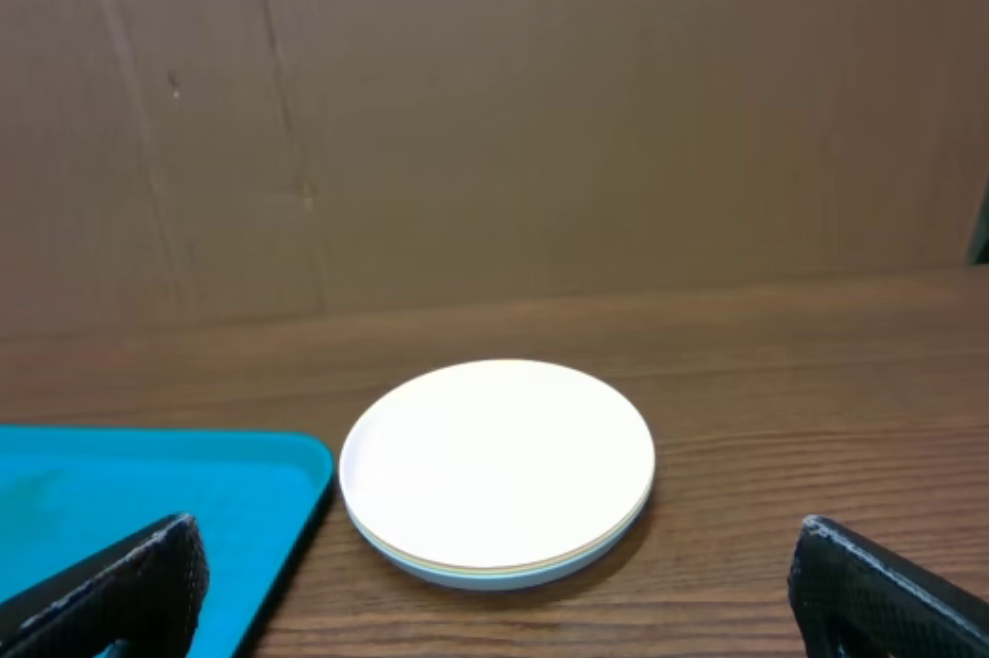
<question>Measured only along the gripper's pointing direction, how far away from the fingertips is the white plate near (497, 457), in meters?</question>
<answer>0.247m</answer>
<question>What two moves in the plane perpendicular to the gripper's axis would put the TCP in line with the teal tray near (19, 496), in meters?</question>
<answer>left: 0.317m and down: 0.201m</answer>
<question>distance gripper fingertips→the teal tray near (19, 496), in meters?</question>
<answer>0.448m</answer>
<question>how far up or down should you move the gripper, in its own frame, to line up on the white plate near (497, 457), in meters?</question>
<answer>down: 0.167m</answer>
